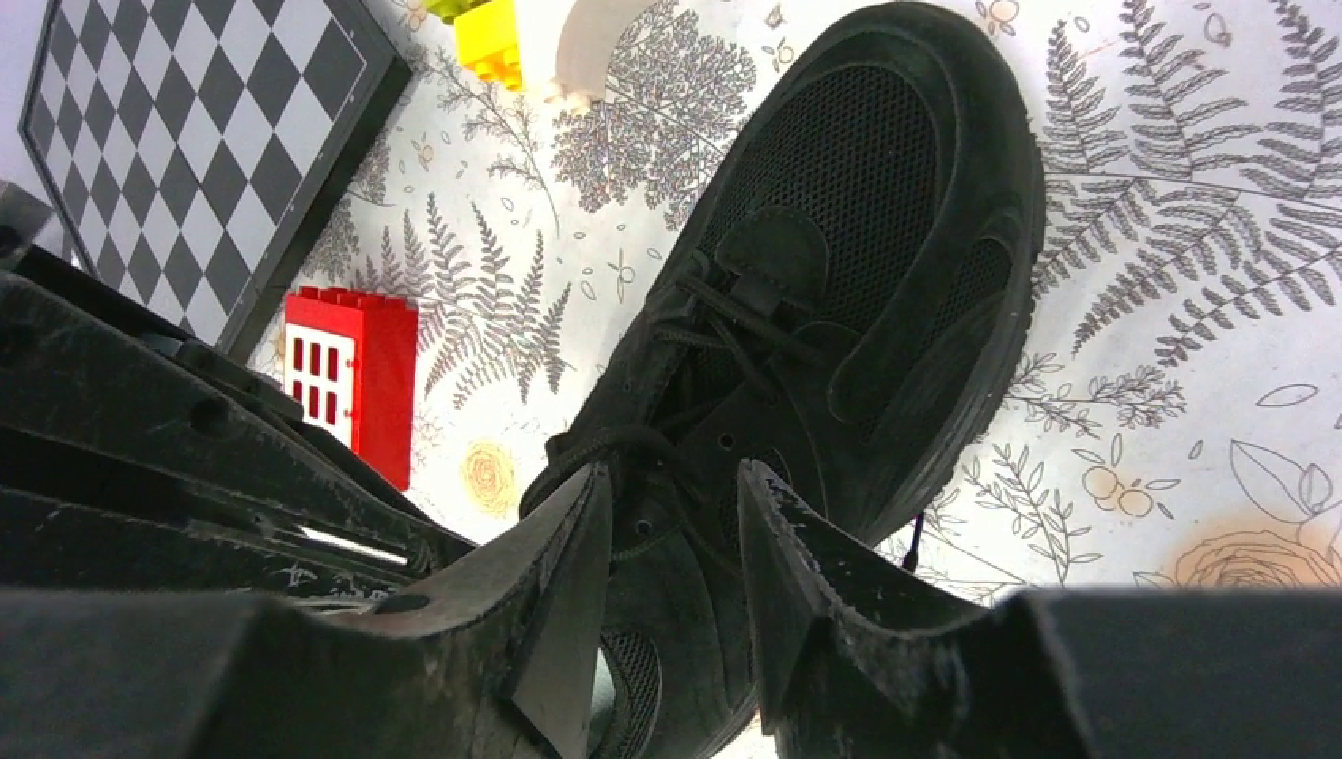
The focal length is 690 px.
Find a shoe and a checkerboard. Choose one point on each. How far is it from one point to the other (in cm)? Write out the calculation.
Shoe: pixel (817, 351), depth ≈ 16.9 cm
Checkerboard: pixel (208, 109), depth ≈ 38.7 cm
Gap across the image ≈ 33.8 cm
Depth gap = 38.7 - 16.9 = 21.8 cm
Distance = √(gap across the image² + depth gap²) = √(33.8² + 21.8²) = 40.2 cm
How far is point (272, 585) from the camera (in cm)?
14.1
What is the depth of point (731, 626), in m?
0.186
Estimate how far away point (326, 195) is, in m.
0.356
